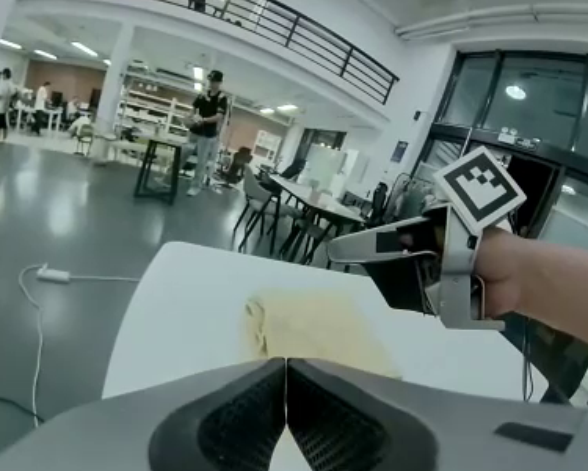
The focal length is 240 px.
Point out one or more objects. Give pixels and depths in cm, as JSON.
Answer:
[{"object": "table", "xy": [173, 311], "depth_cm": 33.7}, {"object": "pants", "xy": [320, 332], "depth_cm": 40.5}]

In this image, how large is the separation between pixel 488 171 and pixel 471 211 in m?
0.05

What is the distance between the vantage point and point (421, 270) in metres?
0.23

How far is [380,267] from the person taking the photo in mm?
244

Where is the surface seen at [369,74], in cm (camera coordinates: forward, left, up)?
(461.8, -169.2, 357.8)

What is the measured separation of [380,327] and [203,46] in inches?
192.40

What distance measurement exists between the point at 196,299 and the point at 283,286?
0.688ft

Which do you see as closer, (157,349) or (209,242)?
(157,349)

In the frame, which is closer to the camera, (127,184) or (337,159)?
(127,184)

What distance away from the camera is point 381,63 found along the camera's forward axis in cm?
457.6

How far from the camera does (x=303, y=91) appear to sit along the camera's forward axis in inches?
181.39

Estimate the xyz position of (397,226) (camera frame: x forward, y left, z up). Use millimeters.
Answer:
(217, -99, 9)

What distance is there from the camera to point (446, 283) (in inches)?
7.48

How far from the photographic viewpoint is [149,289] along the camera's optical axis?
355 millimetres

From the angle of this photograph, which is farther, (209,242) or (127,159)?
(127,159)

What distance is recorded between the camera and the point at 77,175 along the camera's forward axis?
97.97 inches

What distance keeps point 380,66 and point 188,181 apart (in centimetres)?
477.8

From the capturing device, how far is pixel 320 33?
3910mm
